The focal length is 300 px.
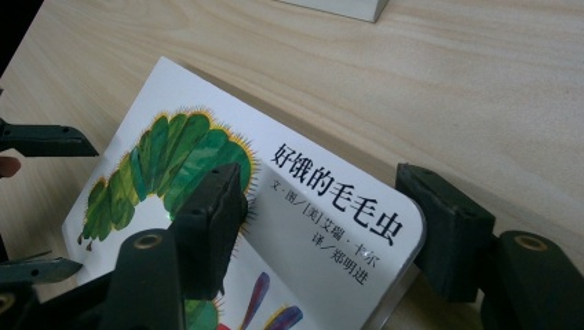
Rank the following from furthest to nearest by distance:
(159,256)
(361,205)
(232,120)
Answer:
(232,120) → (361,205) → (159,256)

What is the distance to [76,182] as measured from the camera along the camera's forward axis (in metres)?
0.23

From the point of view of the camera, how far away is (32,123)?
295 millimetres

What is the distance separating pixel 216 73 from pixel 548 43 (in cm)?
15.5

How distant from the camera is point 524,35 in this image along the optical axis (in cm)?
10.6

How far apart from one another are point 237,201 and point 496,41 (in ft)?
0.36

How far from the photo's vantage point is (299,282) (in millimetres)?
90

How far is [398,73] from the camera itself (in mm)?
125

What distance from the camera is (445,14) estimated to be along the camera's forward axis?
4.78 inches

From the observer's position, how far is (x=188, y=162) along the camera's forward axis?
153mm

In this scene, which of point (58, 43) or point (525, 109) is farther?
point (58, 43)

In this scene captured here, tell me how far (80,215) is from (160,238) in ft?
0.58

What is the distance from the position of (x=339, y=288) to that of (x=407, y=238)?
23 mm

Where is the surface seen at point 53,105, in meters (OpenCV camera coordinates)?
(-0.226, -0.057, 0.281)

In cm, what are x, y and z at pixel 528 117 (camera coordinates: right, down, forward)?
(7.9, -1.6, 10.0)

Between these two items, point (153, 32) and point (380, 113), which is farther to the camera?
point (153, 32)

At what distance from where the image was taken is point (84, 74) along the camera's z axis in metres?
0.26

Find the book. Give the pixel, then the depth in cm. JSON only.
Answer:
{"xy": [331, 206], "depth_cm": 9.0}
